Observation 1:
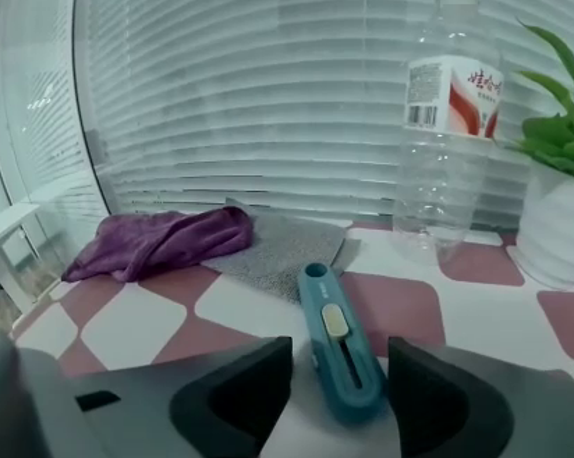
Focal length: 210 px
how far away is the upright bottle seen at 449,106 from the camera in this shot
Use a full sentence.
The camera sees the upright bottle seen at 449,106 at a depth of 9.1cm.
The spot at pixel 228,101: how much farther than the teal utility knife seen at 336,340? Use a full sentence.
The distance from the camera to the spot at pixel 228,101 exceeds that to the teal utility knife seen at 336,340 by 16.1cm.
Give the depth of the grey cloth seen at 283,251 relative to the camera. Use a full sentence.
The grey cloth seen at 283,251 has a depth from the camera of 19.7cm.
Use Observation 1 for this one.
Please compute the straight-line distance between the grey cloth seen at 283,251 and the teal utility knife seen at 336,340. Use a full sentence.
Measured in 3D, the distance from the grey cloth seen at 283,251 to the teal utility knife seen at 336,340 is 10.8cm.
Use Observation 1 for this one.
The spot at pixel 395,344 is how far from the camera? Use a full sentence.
Along the camera's viewing axis, the spot at pixel 395,344 is 7.7cm out.
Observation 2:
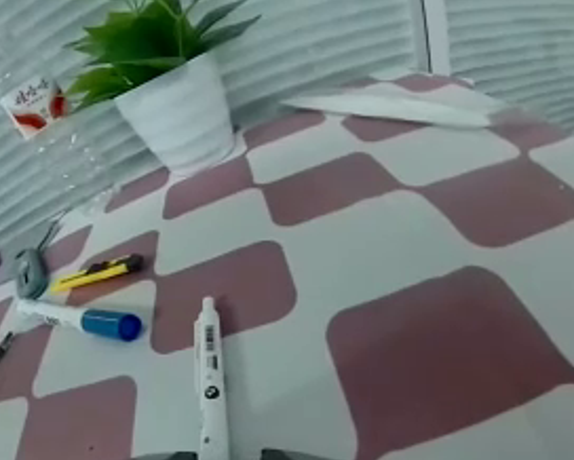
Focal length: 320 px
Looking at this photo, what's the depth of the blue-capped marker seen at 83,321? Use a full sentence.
Looking through the camera, the blue-capped marker seen at 83,321 is about 16.4cm away.
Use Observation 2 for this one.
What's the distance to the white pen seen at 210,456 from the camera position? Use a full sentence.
The white pen seen at 210,456 has a depth from the camera of 9.2cm.
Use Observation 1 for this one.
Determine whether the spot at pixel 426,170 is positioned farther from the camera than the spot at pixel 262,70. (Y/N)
N.
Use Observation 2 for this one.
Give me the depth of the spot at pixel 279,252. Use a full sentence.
The spot at pixel 279,252 appears at a camera distance of 18.7cm.
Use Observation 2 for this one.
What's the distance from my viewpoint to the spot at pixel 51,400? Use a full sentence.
From where the picture was taken, the spot at pixel 51,400 is about 13.7cm away.
